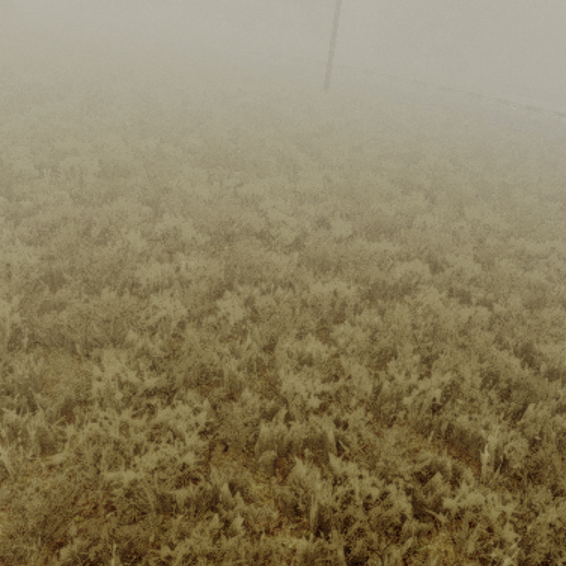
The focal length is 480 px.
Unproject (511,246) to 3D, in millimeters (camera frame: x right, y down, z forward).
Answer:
(3926, -635, 7770)

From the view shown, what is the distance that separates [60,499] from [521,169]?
1533cm

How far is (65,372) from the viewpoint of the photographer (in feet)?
17.4

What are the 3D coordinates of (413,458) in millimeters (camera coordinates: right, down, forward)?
(1114, 1456, 4078)

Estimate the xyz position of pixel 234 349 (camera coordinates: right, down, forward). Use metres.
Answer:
(-0.50, 0.72, 5.62)

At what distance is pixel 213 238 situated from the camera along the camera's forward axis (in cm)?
763

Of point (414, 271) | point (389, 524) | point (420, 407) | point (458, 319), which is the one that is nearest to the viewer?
point (389, 524)

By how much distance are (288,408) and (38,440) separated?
7.05 ft

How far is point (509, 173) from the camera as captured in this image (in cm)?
1431

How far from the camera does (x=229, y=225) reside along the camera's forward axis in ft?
26.1

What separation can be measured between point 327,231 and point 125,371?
4605 mm

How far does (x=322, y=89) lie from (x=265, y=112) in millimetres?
7722

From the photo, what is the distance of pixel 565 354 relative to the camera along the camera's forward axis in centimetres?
567

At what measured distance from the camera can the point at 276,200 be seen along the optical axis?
28.4 feet

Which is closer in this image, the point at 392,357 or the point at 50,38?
the point at 392,357

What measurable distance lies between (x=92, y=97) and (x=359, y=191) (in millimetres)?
8677

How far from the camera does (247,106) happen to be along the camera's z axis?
16956 mm

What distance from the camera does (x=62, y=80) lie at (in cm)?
1594

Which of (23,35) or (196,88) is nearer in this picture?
(196,88)

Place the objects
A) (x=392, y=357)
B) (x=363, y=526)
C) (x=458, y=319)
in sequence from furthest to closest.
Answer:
(x=458, y=319)
(x=392, y=357)
(x=363, y=526)

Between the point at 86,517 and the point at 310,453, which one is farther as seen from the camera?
the point at 310,453

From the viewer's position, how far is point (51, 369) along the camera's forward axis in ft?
17.5
